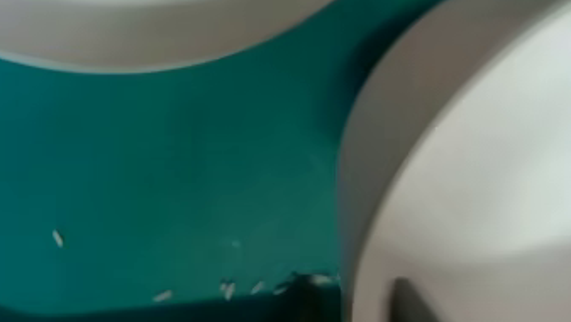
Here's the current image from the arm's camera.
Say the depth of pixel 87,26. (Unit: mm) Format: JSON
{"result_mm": 153}
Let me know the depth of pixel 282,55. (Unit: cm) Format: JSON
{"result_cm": 17}
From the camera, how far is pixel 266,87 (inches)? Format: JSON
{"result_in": 7}
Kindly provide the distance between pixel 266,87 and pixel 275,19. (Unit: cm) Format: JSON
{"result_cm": 3}
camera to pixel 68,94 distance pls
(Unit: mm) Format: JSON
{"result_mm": 171}
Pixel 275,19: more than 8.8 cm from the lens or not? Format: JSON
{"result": true}
